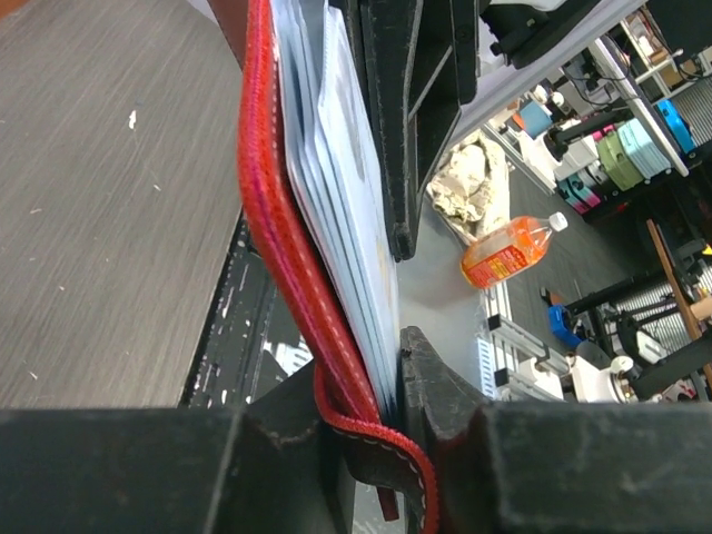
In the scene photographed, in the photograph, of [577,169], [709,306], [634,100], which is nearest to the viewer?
[634,100]

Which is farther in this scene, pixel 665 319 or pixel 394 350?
pixel 665 319

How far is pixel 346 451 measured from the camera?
0.274ft

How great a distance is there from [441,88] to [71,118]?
18.66 inches

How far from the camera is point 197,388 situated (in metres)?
0.47

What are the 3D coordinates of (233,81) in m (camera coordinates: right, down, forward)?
(-0.179, -0.272, 0.716)

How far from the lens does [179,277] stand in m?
0.51

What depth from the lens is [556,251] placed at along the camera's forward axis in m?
4.05

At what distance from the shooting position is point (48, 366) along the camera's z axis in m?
0.39

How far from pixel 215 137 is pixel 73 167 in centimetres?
19.2

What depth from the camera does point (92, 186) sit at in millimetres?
492

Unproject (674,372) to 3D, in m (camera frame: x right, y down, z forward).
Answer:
(0.626, 0.207, 0.898)

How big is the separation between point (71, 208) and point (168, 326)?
142 mm

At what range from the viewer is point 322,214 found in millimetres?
72

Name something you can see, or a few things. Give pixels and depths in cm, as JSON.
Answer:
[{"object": "red cover", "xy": [286, 256], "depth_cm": 6.9}, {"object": "pages", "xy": [343, 213], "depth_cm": 7.4}]

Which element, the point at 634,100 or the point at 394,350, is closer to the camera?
the point at 394,350

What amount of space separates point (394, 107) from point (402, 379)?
7.1cm

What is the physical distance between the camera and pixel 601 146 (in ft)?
14.74
